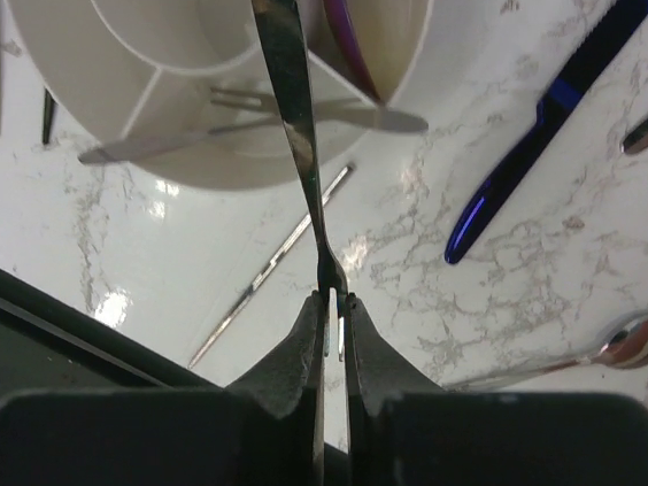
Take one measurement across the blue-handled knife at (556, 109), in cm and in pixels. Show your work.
Actual span ≈ 1.8 cm
Endpoints: (541, 97), (566, 117)
Apparent span = sqrt((566 - 541)^2 + (117 - 97)^2) = 32 px
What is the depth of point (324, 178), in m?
0.266
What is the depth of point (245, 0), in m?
0.225
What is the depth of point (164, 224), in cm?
28.3
